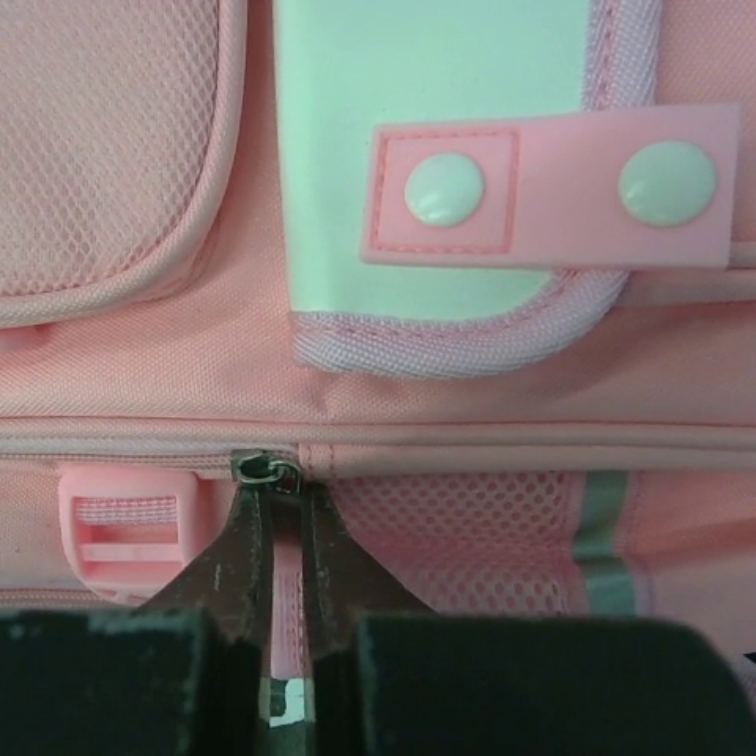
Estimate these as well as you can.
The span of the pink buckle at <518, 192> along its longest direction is 6.0 centimetres.
